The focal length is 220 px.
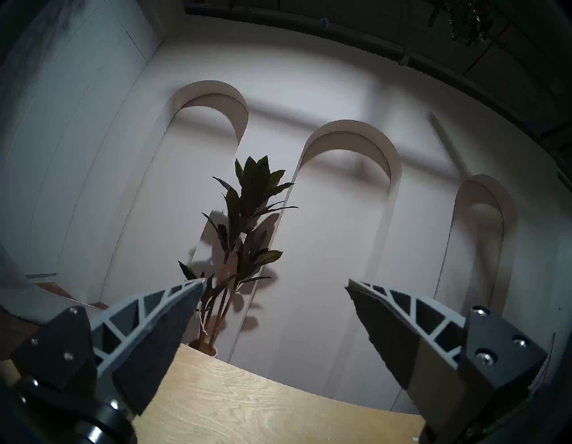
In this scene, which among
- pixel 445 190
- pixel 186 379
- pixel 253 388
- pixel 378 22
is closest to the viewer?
pixel 186 379

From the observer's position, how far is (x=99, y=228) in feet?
5.245

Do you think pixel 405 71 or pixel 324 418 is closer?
pixel 324 418

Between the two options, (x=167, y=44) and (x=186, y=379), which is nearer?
(x=186, y=379)

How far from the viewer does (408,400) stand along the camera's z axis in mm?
1514

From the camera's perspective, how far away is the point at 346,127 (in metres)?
1.799

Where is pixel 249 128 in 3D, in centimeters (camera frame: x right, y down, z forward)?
(-25.8, -73.1, 169.6)

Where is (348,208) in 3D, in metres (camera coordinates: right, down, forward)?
(0.554, -0.095, 1.789)

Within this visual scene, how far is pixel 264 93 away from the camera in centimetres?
174.1

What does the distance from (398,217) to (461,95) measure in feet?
4.869

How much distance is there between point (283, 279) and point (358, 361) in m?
0.810

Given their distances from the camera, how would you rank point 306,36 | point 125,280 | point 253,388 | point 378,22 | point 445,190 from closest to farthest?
point 253,388 → point 445,190 → point 125,280 → point 306,36 → point 378,22

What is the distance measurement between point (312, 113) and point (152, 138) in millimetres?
1384

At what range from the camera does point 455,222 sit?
1759mm

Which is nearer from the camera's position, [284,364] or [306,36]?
[284,364]

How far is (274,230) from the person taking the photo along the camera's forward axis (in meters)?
1.628

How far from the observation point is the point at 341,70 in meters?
1.774

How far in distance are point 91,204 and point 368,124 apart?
94.55 inches

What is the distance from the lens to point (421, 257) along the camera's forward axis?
60.28 inches

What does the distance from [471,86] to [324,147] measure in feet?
5.428

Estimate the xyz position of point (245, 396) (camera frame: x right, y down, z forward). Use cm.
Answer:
(-6.5, 31.5, 35.0)

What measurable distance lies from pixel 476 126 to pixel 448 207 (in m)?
0.929

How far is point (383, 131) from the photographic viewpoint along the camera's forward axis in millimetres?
1683
